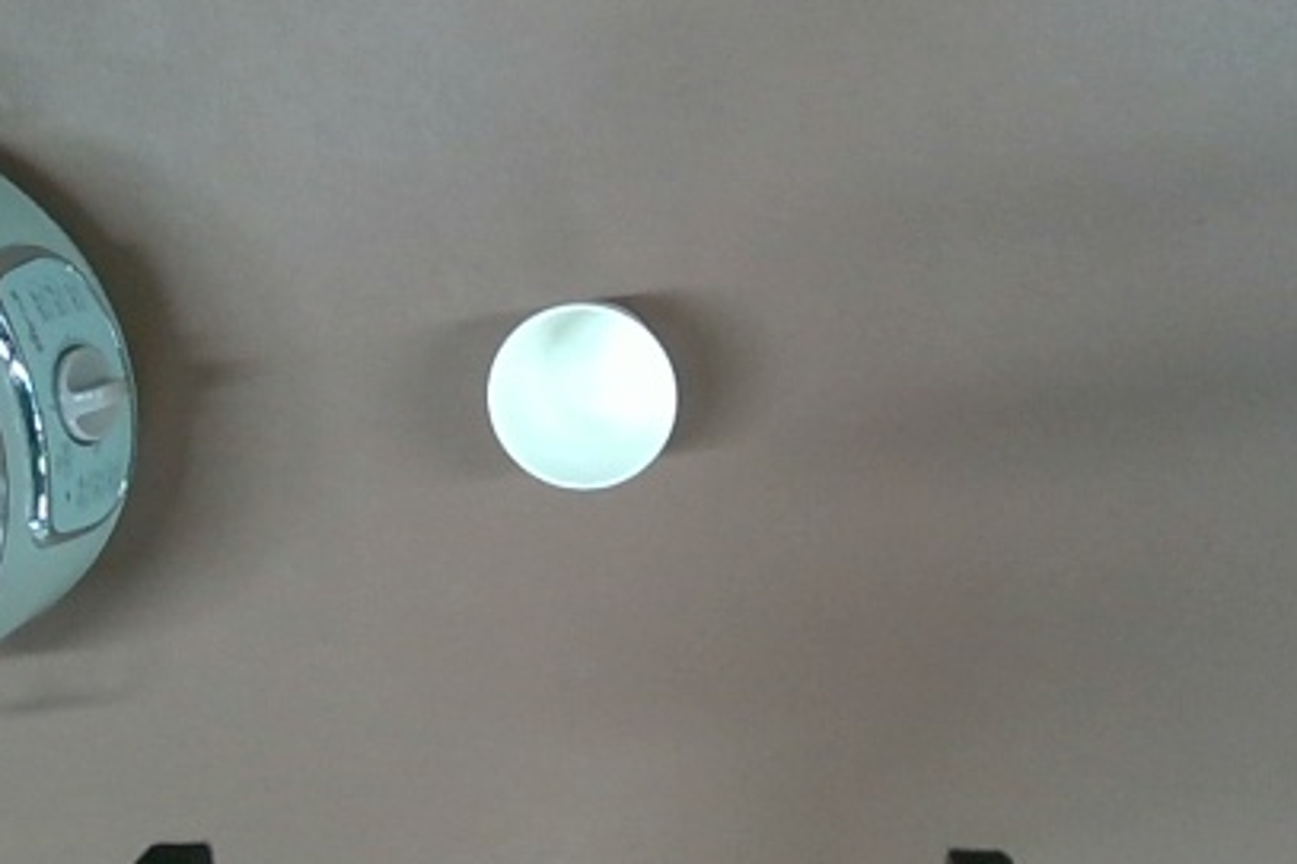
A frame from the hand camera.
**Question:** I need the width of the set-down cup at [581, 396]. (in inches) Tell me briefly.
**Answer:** It's about 3 inches across.

